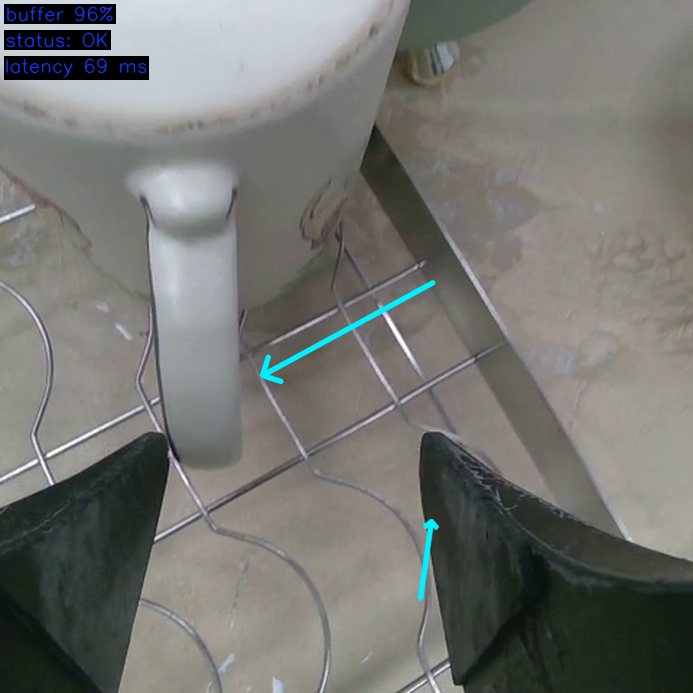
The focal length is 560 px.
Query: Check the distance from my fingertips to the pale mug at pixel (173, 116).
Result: 8.8 centimeters.
